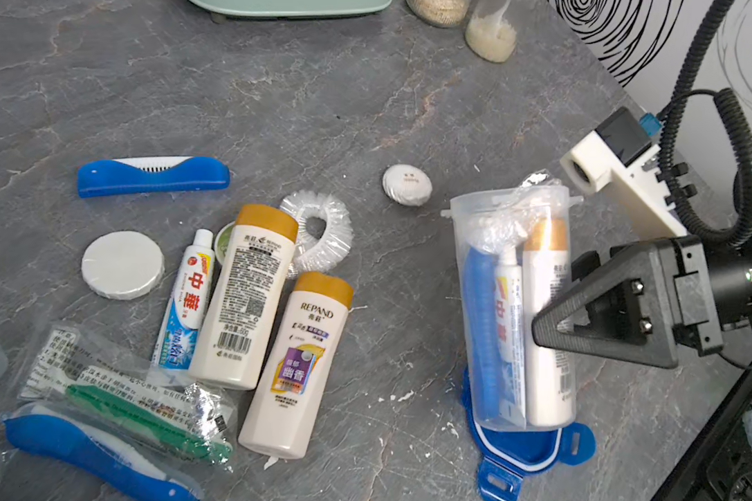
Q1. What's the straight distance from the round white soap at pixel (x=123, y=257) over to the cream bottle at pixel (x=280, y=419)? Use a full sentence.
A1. The actual distance between the round white soap at pixel (x=123, y=257) and the cream bottle at pixel (x=280, y=419) is close to 14.8 cm.

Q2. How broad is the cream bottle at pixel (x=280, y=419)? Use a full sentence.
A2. Side to side, the width of the cream bottle at pixel (x=280, y=419) is about 3.8 cm.

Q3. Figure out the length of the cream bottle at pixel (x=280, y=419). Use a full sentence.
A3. Based on the photo, the length of the cream bottle at pixel (x=280, y=419) is estimated at 11.7 cm.

